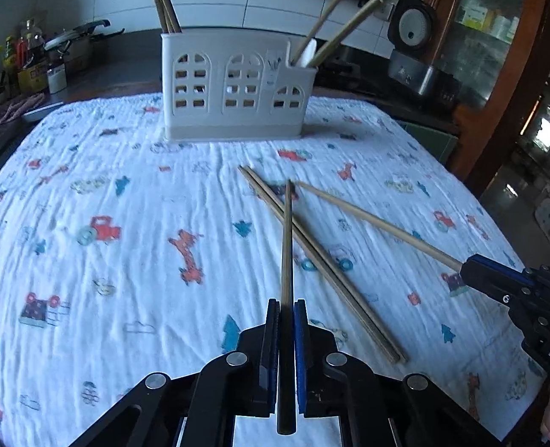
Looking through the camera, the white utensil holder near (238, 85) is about 28.3 cm away.
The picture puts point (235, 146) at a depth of 32.1 cm.
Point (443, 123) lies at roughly 83.0 cm from the camera.
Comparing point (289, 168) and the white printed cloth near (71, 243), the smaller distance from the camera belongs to the white printed cloth near (71, 243).
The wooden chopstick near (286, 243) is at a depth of 18.6 cm.
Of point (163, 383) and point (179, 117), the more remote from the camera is point (179, 117).
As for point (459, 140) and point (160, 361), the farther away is point (459, 140).
